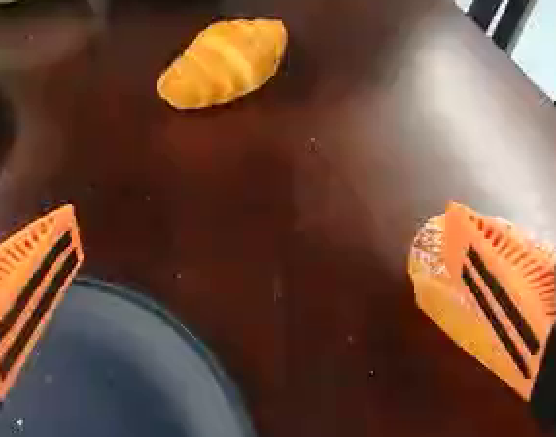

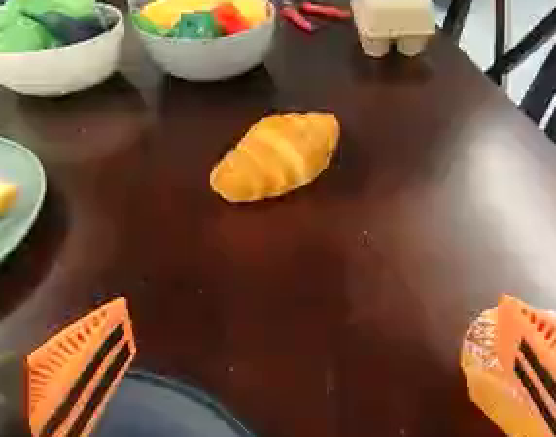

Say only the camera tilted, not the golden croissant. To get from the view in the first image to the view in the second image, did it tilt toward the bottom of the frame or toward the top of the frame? toward the top of the frame
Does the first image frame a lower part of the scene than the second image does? yes
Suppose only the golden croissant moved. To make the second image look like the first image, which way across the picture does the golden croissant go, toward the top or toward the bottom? toward the top
